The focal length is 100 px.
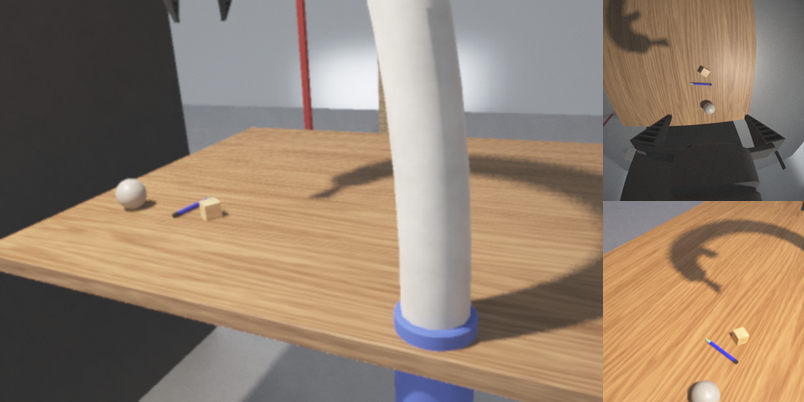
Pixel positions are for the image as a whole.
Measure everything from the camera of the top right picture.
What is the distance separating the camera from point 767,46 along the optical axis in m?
1.04

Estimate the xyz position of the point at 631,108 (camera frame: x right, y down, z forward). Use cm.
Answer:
(-43.3, 4.7, 50.6)

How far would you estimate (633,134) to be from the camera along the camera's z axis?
1783 millimetres

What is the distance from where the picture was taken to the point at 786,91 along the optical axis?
141.3cm

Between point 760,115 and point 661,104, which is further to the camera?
point 760,115

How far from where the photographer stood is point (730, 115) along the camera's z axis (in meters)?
0.56

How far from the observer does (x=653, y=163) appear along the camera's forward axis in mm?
595

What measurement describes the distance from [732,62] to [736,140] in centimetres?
60.6

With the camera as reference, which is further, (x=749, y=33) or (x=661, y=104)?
(x=661, y=104)

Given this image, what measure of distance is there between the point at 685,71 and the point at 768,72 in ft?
4.38

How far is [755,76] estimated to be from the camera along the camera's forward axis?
49.92 inches

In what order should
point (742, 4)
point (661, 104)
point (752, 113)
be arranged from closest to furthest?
point (742, 4)
point (661, 104)
point (752, 113)

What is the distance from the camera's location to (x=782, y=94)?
4.735ft

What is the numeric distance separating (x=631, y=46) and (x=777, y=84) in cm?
182.5

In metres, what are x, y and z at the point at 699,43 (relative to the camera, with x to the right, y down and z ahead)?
(-0.015, -0.229, 0.366)

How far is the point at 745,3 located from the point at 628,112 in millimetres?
860

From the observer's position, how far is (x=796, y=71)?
1218 millimetres

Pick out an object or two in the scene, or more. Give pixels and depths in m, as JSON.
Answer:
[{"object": "block", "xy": [704, 72], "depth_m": 0.402}, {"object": "ball", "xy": [709, 108], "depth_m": 0.467}, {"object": "pen", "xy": [701, 84], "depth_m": 0.449}]
